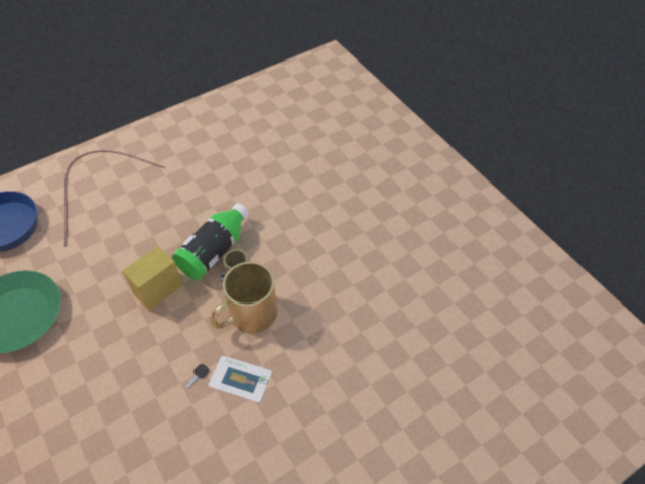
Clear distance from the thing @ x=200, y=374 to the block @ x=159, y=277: 13.5 centimeters
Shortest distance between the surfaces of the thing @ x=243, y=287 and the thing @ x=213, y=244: 6.3 centimeters
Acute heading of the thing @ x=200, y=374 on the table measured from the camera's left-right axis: 55°
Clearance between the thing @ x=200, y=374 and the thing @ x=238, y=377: 0.8 centimeters
